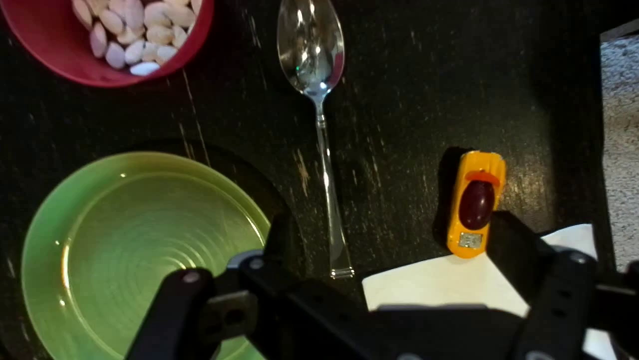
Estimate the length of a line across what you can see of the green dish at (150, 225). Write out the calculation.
Actual size ≈ 17.6 cm
Edges: (30, 319), (217, 171)
Size in the image = √((217 - 30)² + (319 - 171)²) = 238 px
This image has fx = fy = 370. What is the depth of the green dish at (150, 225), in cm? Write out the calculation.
Distance from the camera = focal length · actual size / size in the image = 370 · 17.6 / 238 = 27.4 cm
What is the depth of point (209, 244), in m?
0.265
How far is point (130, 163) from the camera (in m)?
0.254
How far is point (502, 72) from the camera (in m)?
0.241
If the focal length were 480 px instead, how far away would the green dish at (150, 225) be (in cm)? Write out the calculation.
Distance from the camera = focal length · actual size / size in the image = 480 · 17.6 / 238 = 35.5 cm
